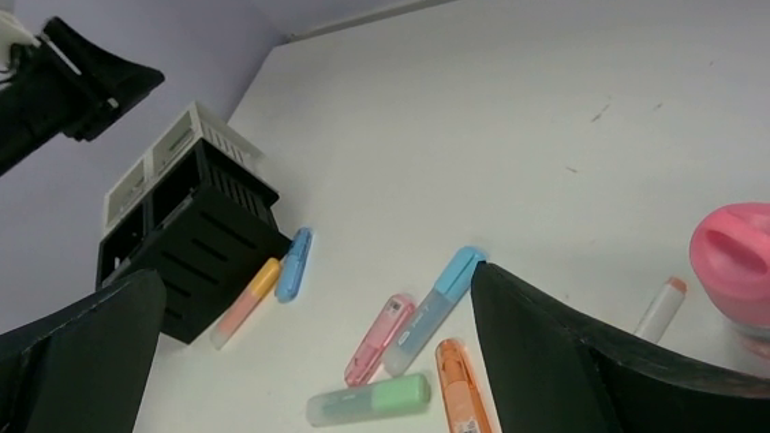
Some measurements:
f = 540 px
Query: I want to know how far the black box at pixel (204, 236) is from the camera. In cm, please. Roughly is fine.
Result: The camera is 56 centimeters from the black box at pixel (204, 236).
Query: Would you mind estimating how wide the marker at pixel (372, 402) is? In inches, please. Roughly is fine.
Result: 1 inch
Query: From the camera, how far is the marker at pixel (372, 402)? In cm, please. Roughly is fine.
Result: 41 centimeters, roughly.
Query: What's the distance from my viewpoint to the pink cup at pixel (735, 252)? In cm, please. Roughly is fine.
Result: 20 centimeters from the camera.
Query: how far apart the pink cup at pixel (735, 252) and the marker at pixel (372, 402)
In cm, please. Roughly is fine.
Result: Around 27 centimeters.
